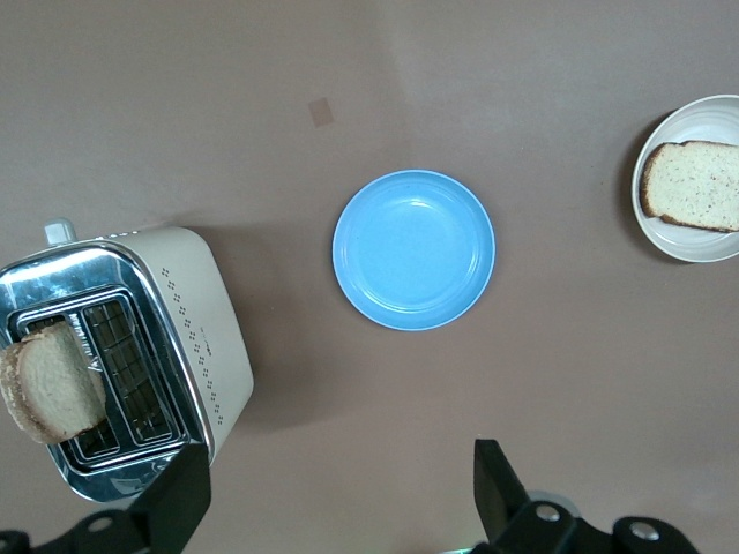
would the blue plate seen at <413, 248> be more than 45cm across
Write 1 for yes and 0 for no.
0
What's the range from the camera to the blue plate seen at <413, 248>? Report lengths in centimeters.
56.1cm, roughly.
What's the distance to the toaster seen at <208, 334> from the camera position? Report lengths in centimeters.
I'd estimate 47.0cm.
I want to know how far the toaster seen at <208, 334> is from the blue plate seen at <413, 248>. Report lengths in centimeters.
It's about 26.1cm.
